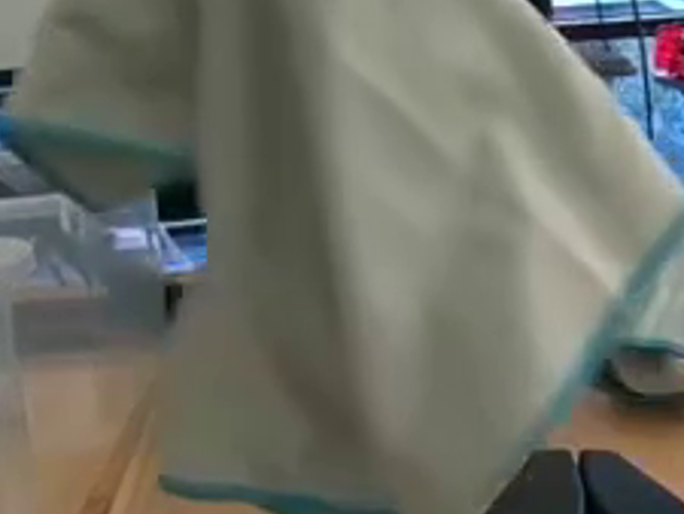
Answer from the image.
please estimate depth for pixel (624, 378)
roughly 53.9 cm
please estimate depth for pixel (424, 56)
roughly 15.0 cm
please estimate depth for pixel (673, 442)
roughly 50.8 cm
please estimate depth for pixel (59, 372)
roughly 61.2 cm
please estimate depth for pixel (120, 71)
roughly 16.5 cm
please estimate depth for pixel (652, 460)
roughly 49.2 cm
